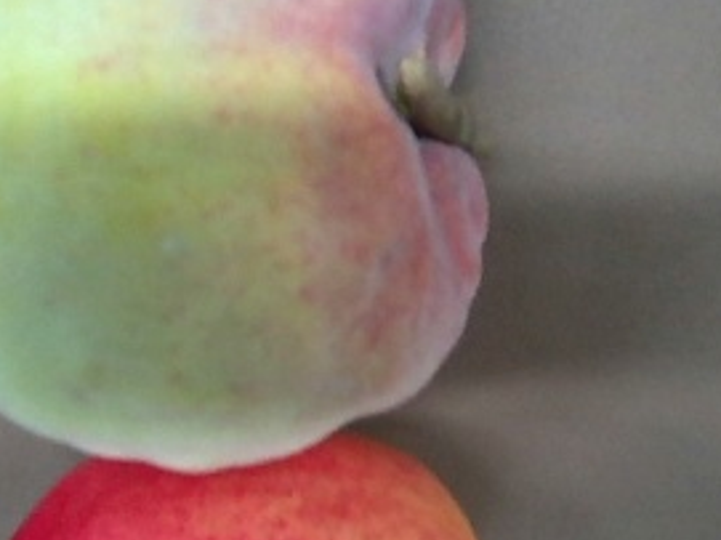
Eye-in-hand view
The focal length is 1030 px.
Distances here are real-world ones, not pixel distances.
| spatial distance pixel (512, 485) to pixel (312, 339) | 8.8cm. |
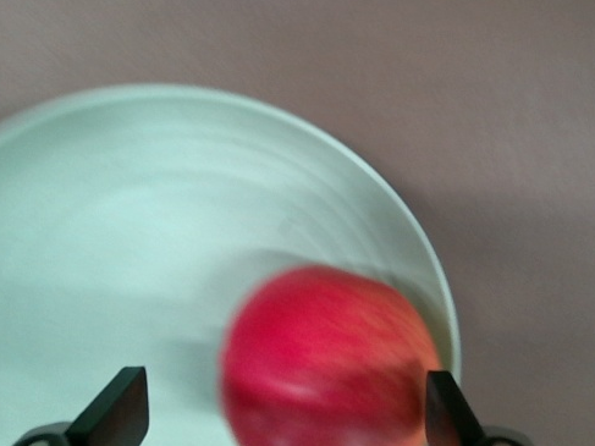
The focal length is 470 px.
| spatial distance pixel (263, 17) to pixel (64, 442) | 16.2cm. |
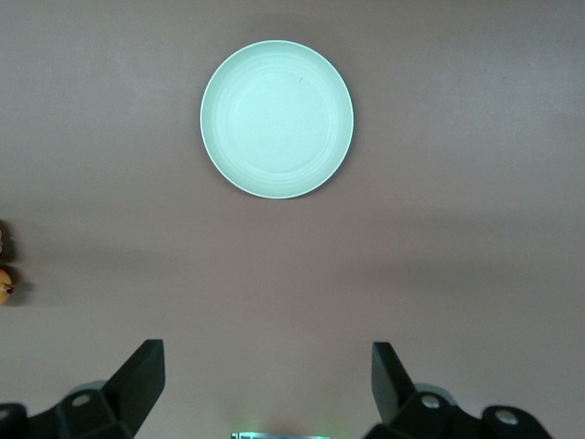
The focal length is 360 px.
| spatial distance pixel (191, 104) to pixel (548, 331) | 71.6cm. |
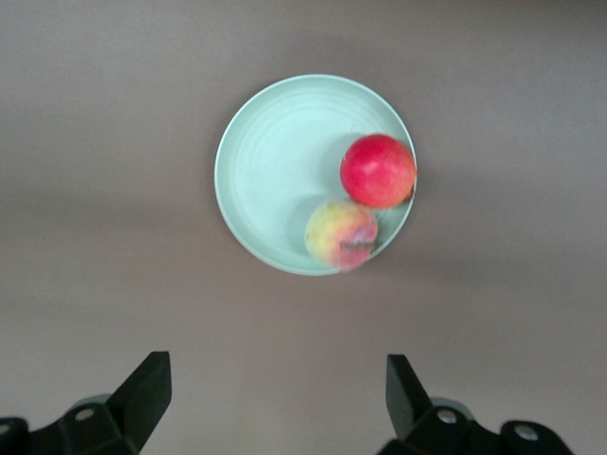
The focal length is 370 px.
| spatial distance pixel (205, 434) to pixel (19, 195) | 42.9cm. |
